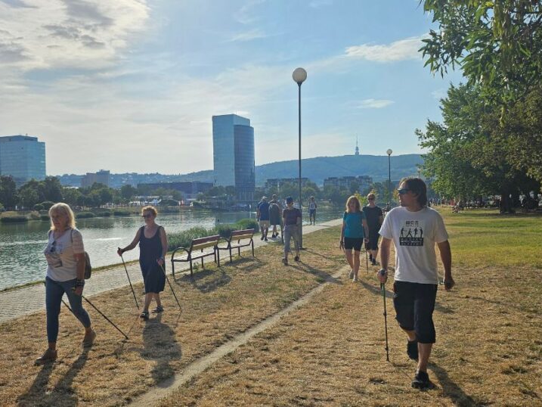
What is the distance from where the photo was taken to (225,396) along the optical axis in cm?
465

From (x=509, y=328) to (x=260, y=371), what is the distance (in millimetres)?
3435

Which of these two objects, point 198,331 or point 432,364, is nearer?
point 432,364

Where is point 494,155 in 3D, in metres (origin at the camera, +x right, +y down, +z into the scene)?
(13.70, -2.94, 31.99)

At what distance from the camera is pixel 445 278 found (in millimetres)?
4957

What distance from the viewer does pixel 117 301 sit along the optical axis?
9588mm

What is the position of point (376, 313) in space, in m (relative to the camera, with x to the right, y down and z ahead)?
(1.60, 1.68, 7.92)

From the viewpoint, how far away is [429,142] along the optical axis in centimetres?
4647

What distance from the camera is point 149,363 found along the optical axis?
5711mm

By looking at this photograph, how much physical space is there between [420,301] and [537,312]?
3797 millimetres

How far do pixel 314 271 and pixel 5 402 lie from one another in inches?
351

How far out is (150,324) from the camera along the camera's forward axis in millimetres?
7685

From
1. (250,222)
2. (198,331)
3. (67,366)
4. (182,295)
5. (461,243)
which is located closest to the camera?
(67,366)

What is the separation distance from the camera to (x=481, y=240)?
1861 centimetres

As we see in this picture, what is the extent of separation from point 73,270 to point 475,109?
3913 cm

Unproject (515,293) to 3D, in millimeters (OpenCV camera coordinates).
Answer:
(4155, 1541, 8902)

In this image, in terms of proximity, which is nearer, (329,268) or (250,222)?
(329,268)

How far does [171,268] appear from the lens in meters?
14.0

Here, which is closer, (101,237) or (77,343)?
(77,343)

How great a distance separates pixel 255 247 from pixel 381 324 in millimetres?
12277

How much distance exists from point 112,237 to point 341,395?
37.0 metres

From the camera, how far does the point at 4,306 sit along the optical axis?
9731 mm

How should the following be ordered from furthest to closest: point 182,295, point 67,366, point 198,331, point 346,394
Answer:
point 182,295, point 198,331, point 67,366, point 346,394
